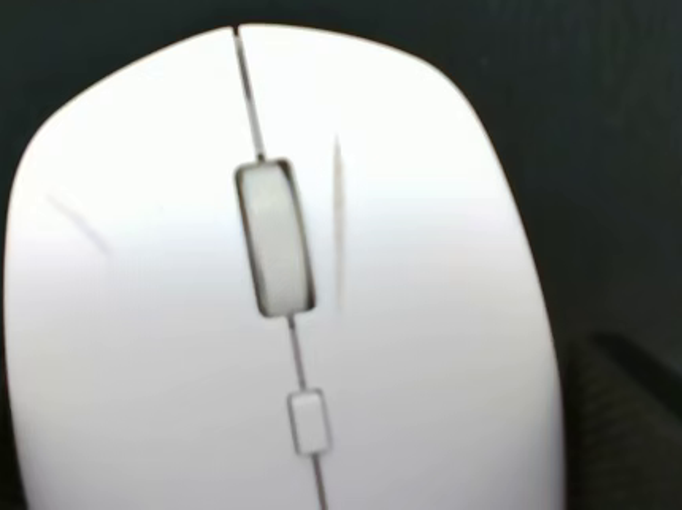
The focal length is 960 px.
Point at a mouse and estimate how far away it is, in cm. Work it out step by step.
Location: (273, 296)
Edge pixels: (5, 266), (535, 266)
Span in pixels = 535 - 5 = 530 px
Actual span ≈ 5.3 cm
Depth = focal length * actual span / span in pixels = 960 * 5.3 / 530 = 9.6 cm
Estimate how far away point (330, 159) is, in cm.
9.7
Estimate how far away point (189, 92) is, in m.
0.098
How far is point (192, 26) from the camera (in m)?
0.105
